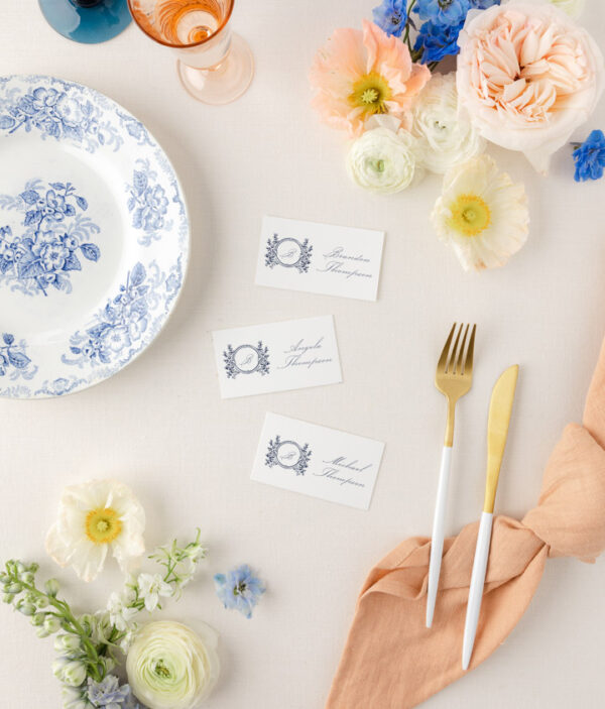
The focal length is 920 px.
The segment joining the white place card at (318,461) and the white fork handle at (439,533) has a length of 10.1 cm.
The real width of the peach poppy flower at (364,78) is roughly 8.0 cm.
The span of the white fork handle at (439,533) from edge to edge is 0.7 cm.
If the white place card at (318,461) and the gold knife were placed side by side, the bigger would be the gold knife.
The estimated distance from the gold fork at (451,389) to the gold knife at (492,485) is 7.5 cm.
